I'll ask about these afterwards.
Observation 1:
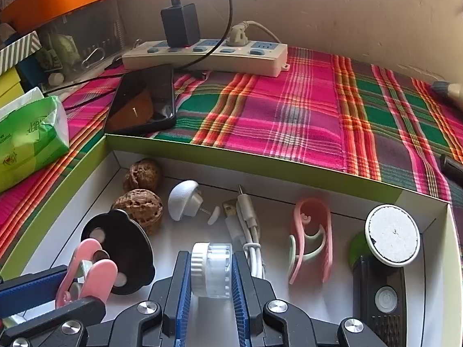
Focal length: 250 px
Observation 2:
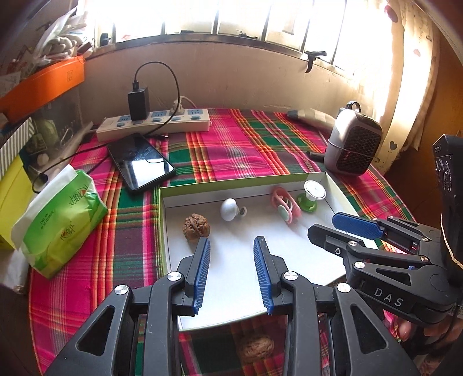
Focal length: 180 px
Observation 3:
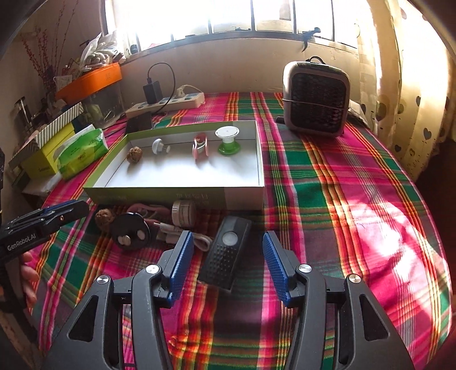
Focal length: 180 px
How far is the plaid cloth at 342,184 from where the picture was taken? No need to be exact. 19 cm
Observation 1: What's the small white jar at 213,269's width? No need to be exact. 2 cm
